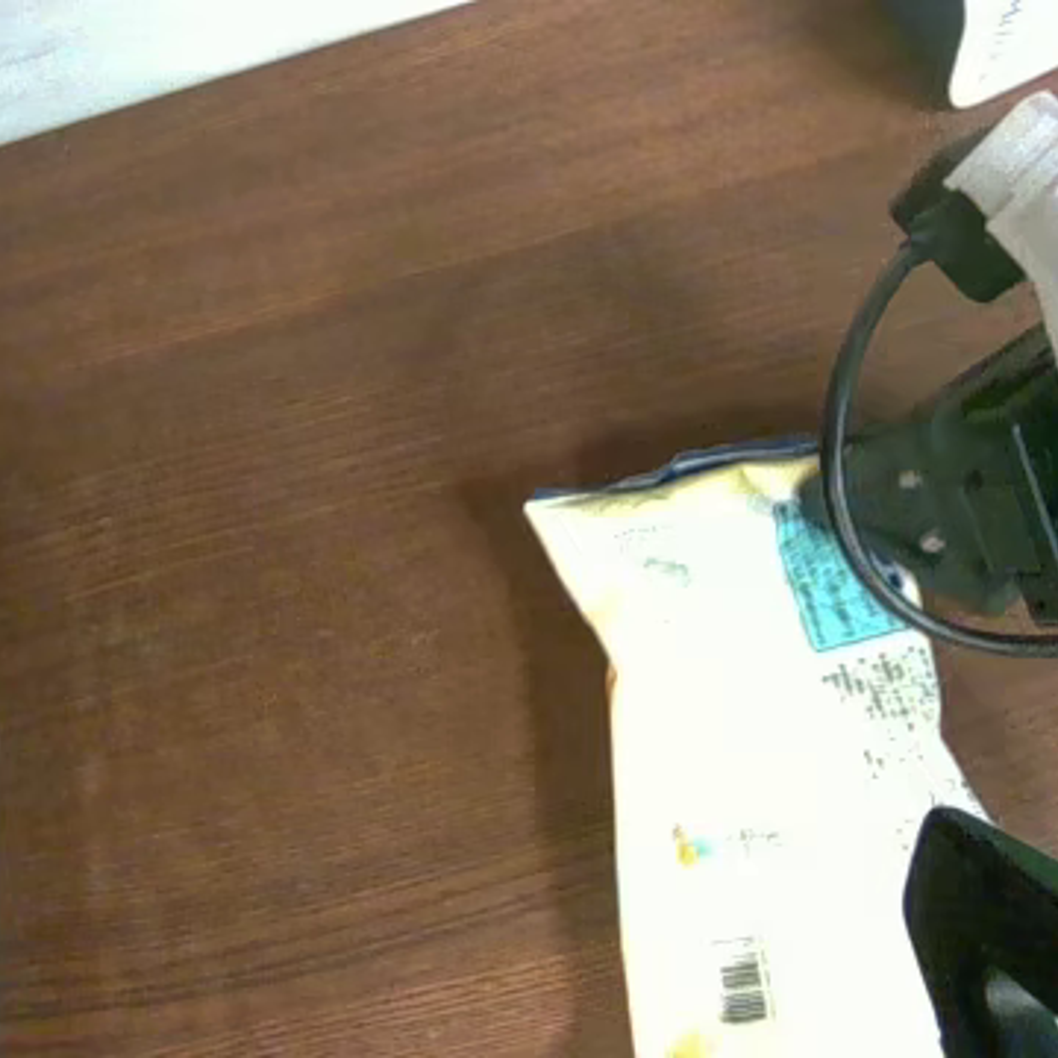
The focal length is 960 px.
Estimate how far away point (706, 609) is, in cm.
32.1
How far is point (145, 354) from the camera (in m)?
0.435
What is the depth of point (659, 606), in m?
0.323
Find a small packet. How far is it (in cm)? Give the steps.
Pixel: (783, 768)
Endpoints: (614, 795), (939, 729)
Span in pixels = √((939 − 614)² + (795 − 729)²) = 332 px
True span ≈ 10.6 cm
Depth = focal length × true span ÷ span in pixels = 960 × 10.6 ÷ 332 = 30.7 cm
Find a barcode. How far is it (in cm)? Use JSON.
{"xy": [745, 971], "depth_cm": 30.6}
